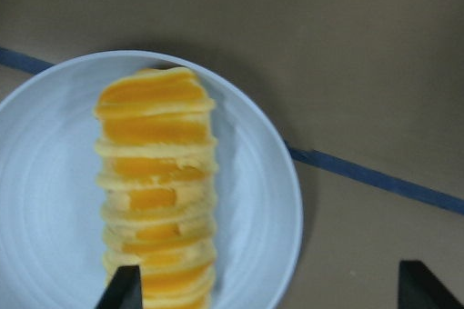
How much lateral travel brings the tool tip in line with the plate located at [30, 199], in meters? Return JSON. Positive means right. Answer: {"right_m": -0.140}
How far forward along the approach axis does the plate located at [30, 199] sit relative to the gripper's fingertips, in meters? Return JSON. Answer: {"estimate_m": 0.101}
